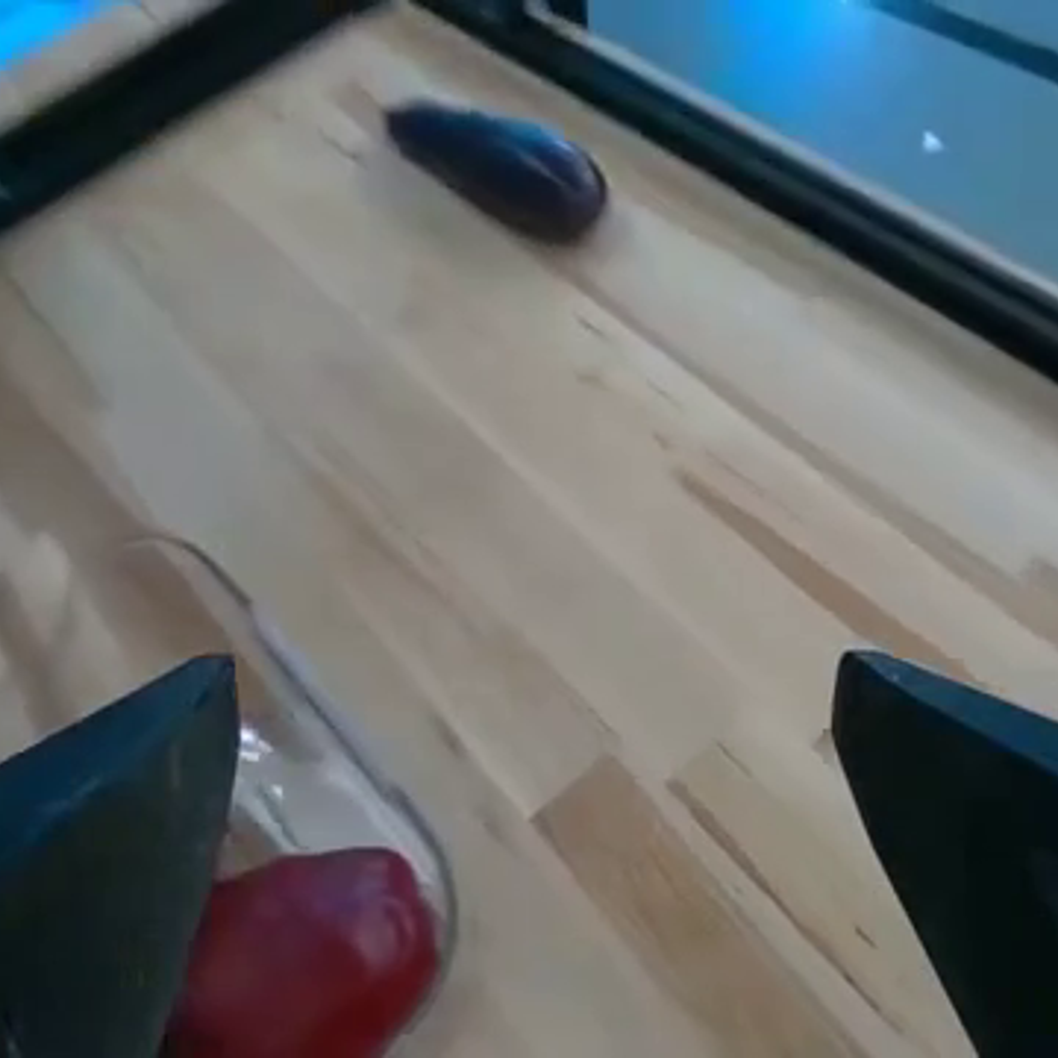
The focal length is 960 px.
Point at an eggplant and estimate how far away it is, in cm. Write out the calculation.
Location: (527, 177)
Edges: (474, 203), (516, 119)
Apparent size = √((516 - 474)² + (203 - 119)²) = 94 px
Real size ≈ 4.5 cm
Depth = focal length · real size / apparent size = 960 · 4.5 / 94 = 46.0 cm
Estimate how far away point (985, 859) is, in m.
0.081
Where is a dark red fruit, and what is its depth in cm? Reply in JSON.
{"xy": [312, 968], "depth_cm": 26.2}
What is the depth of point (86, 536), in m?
0.438
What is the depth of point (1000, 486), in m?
0.366
